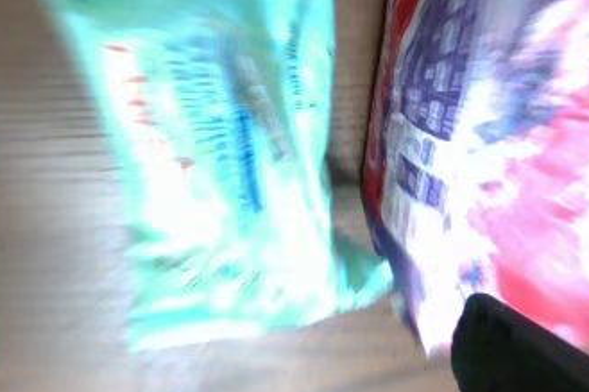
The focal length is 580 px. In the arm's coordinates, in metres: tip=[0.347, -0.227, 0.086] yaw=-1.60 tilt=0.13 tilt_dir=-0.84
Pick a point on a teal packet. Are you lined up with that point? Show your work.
Teal packet: at (219, 138)
Spot straight below the gripper: (188, 168)
Error right in the picture ≈ 0.008 m
Error up in the picture ≈ 0.009 m
Picture right, in the arm's axes = (cos(yaw), sin(yaw)) = (cos(-1.60), sin(-1.60)) = (-0.029, -1.000)
Picture up, in the arm's axes = (-sin(yaw), cos(yaw)) = (1.000, -0.029)
Move = error right * picture right + error up * picture up = 0.008 * (-0.029, -1.000) + 0.009 * (1.000, -0.029) = (0.009, -0.008) m
Target = tip + move = (0.347, -0.227) + (0.009, -0.008) = (0.356, -0.235) m
Length of the move = sqrt(0.009^2 + (-0.008)^2) = 0.012 m
Lined up (within 0.02 m)? 0.012 < 0.02, so yes
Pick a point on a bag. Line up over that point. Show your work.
Bag: at (586, 102)
Spot straight below the gripper: (188, 168)
Error right in the picture ≈ 0.083 m
Error up in the picture ≈ 0.026 m
Picture right, in the arm's axes = (cos(yaw), sin(yaw)) = (cos(-1.60), sin(-1.60)) = (-0.029, -1.000)
Picture up, in the arm's axes = (-sin(yaw), cos(yaw)) = (1.000, -0.029)
Move = error right * picture right + error up * picture up = 0.083 * (-0.029, -1.000) + 0.026 * (1.000, -0.029) = (0.024, -0.084) m
Target = tip + move = (0.347, -0.227) + (0.024, -0.084) = (0.371, -0.311) m
Length of the move = sqrt(0.024^2 + (-0.084)^2) = 0.087 m
Lined up already (within 0.02 m)? 0.087 >= 0.02, so no
